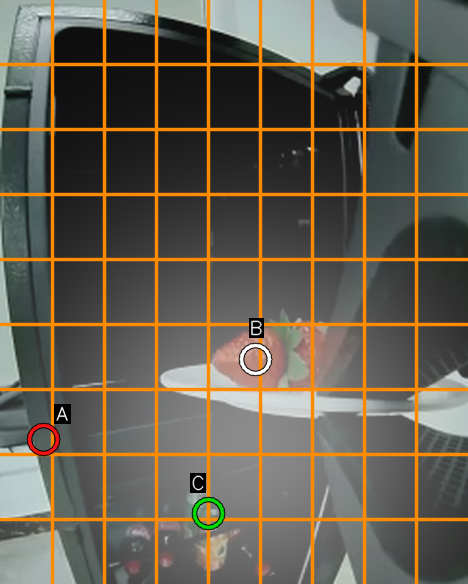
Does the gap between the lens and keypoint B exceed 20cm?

No

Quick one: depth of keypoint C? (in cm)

About 40.4cm

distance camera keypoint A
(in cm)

About 17.2cm

